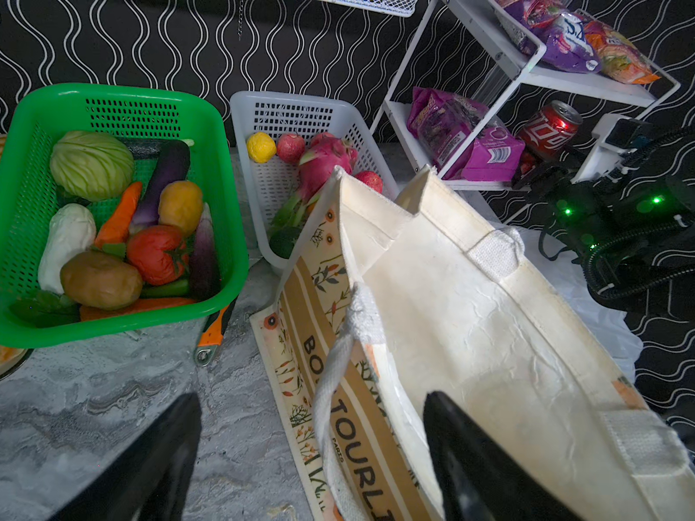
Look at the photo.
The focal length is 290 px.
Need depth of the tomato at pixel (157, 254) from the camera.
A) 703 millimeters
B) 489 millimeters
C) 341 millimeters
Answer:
C)
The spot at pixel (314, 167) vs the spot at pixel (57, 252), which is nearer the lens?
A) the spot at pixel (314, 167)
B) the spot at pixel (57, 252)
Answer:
B)
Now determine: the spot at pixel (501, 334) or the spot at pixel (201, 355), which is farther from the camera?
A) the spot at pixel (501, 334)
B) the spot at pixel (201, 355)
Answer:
B)
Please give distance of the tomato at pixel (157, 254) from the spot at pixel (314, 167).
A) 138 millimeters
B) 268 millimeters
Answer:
B)
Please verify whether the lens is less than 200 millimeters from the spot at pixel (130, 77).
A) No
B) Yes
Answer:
A)
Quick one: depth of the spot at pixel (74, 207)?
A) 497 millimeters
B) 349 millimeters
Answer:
B)
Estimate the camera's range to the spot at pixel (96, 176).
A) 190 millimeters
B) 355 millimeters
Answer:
B)
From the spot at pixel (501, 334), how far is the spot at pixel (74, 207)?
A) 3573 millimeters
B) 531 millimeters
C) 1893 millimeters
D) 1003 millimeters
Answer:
B)
